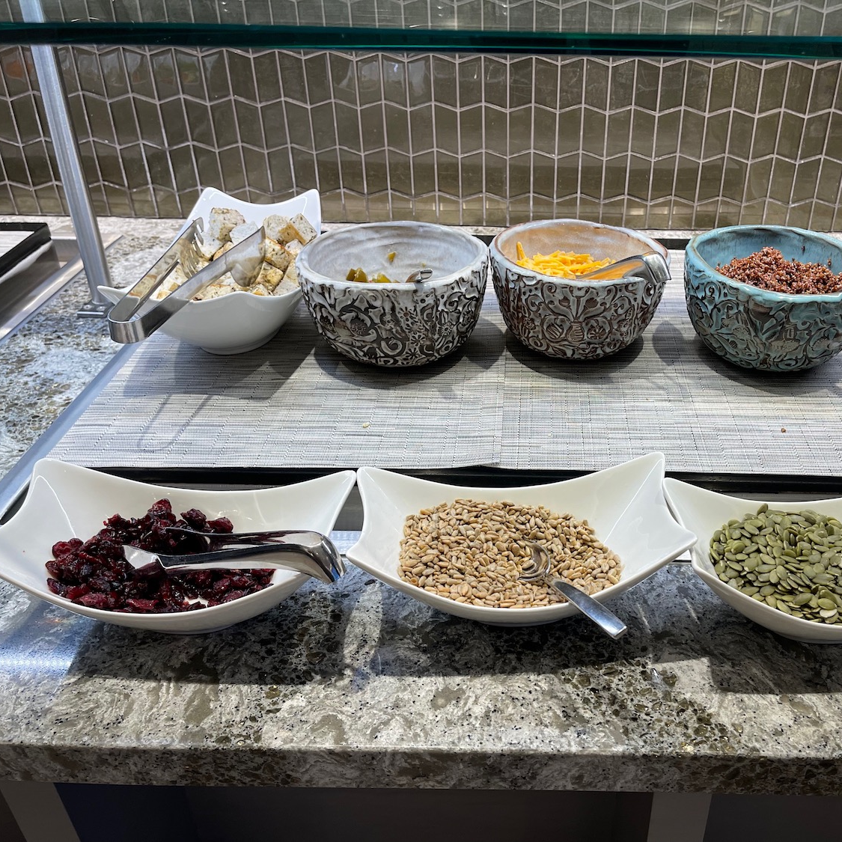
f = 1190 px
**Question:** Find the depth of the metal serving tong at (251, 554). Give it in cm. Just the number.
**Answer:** 91.3

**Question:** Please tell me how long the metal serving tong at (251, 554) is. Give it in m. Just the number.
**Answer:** 0.168

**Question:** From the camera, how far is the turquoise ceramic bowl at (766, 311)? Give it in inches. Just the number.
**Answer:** 47.2

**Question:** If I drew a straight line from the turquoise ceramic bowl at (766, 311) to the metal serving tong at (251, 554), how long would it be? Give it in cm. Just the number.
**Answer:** 57.5

